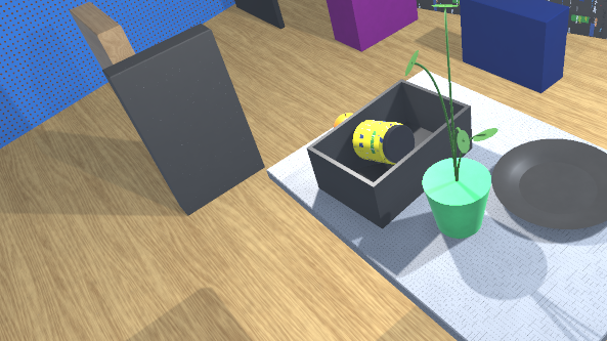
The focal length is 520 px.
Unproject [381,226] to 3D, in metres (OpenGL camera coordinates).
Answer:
(0.159, -0.113, -1.047)

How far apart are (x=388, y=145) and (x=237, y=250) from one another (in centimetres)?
143.8

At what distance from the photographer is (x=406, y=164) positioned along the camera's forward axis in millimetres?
1012

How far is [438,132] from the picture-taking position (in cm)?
104.1

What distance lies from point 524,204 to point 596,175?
0.165 meters

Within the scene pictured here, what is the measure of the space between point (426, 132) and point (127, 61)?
55.51 inches

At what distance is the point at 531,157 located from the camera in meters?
1.076

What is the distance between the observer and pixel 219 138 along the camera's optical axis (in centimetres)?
251.0

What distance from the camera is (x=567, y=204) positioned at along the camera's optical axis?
38.21 inches

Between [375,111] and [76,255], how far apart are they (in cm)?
194.6

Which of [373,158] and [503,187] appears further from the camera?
[373,158]

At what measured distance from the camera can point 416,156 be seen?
1.022 m

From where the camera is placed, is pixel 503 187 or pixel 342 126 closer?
pixel 503 187

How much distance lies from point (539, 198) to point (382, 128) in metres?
0.348

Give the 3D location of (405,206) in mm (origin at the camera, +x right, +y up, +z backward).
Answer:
(214, -74, -1072)

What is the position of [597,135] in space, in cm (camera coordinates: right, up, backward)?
(138.6, 16.4, -233.0)

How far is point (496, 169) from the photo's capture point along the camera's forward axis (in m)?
1.060

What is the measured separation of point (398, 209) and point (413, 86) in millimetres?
305

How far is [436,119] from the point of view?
3.881 ft

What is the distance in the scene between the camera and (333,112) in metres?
2.972
